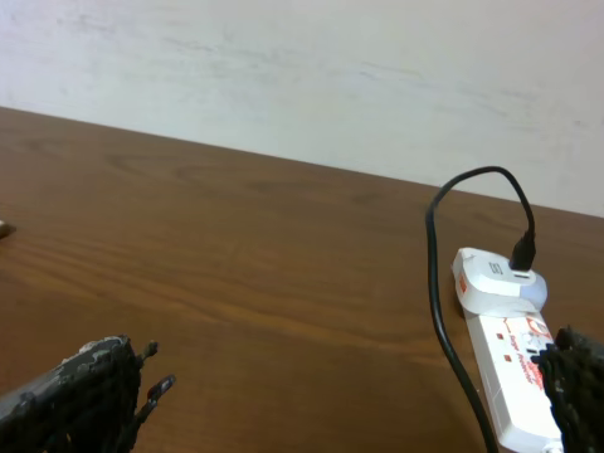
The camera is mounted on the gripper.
Which is nearer to us in this shot, the point at (1, 183) or the point at (386, 86)? Reply in plain English.
Of the point at (1, 183) and the point at (386, 86), the shallower in depth is the point at (1, 183).

i need the depth for the point at (292, 420)
Reply in plain English.
Looking through the camera, the point at (292, 420) is about 261 mm away.

Of the point at (403, 224) and the point at (266, 373), which one is farther from the camera? Reply in plain English.
Of the point at (266, 373) and the point at (403, 224), the more distant from the viewpoint is the point at (403, 224).

From the point at (364, 32), how far is the point at (179, 154)? Reply in plain English.
The 3D distance between the point at (364, 32) and the point at (179, 154) comes to 305 mm.

Find the depth of the point at (179, 154). Reply in plain English.
The range from the camera to the point at (179, 154) is 596 mm.

Give me the depth of the point at (364, 32). Reply in plain English.
The point at (364, 32) lies at roughly 525 mm from the camera.

Distance of the point at (266, 373) relative to the point at (292, 420)? Reply in plain English.
The straight-line distance between the point at (292, 420) and the point at (266, 373) is 41 mm.

